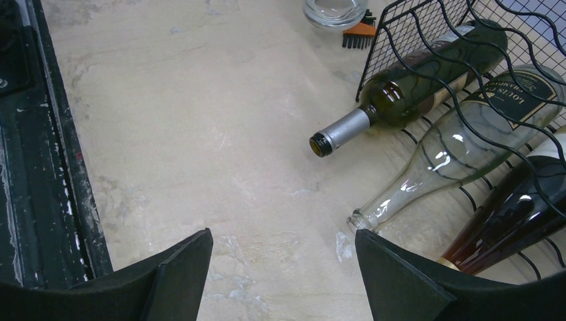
Not the pixel distance, the real one: how far is the spot at pixel (459, 294) from the spot at pixel (463, 159)?

~28.5 centimeters

Tell me the distance between the spot at pixel (469, 213) and the spot at pixel (540, 86).

~16.0 centimeters

What depth would a depth sensor at the camera report for the spot at pixel (314, 91)?

~41.9 centimeters

Estimate the distance from the camera to the spot at pixel (540, 86).

~31.7 centimeters

The spot at pixel (469, 213) nearer to the lens than the spot at pixel (463, 159)? (yes/no)

no

between the spot at pixel (459, 294) and the spot at pixel (19, 138) which is further from camera

the spot at pixel (19, 138)

Where along the depth axis is the spot at pixel (375, 171), counting from the camera?

~37.1 centimeters

